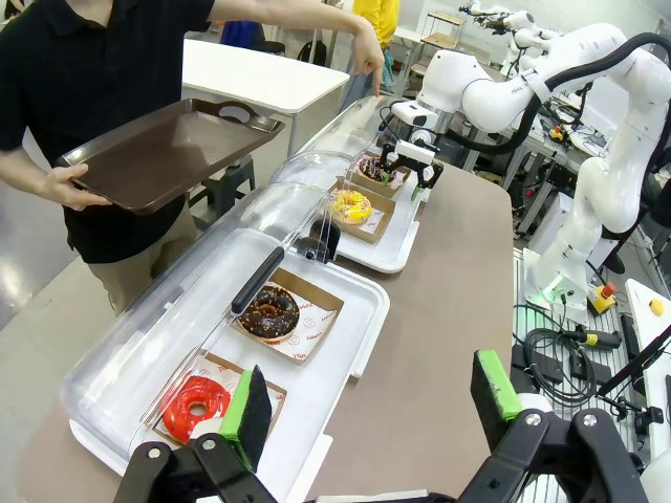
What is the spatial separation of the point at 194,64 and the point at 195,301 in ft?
4.647

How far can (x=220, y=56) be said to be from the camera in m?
1.533

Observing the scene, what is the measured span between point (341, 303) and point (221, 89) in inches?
40.20

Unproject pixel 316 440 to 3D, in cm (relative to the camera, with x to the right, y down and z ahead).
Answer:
(-2.3, 22.7, 43.3)

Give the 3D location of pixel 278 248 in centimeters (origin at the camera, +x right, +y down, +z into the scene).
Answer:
(-6.0, -0.9, 39.9)

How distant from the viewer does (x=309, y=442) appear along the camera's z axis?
43.8cm

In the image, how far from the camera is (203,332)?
347 millimetres

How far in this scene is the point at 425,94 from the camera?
0.711m

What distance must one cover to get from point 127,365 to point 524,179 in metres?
3.119

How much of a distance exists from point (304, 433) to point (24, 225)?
2094mm

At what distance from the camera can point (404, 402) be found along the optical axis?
1.700 feet

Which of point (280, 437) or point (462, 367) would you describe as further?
point (462, 367)

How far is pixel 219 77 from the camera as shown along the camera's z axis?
4.344 ft

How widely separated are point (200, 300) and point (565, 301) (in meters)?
0.967

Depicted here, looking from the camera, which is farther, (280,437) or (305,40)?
(305,40)

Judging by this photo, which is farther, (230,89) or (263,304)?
(230,89)

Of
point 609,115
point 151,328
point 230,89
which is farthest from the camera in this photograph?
point 609,115

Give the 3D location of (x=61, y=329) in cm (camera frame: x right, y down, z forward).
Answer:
(-115.7, 30.7, 129.6)

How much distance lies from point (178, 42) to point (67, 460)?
68.2 cm

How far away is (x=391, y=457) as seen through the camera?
45.5 cm

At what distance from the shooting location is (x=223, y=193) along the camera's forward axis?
1.722m

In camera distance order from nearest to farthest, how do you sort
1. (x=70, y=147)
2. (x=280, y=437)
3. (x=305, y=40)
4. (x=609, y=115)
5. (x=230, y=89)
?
(x=280, y=437)
(x=70, y=147)
(x=230, y=89)
(x=609, y=115)
(x=305, y=40)

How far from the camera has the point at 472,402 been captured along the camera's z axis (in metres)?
0.537
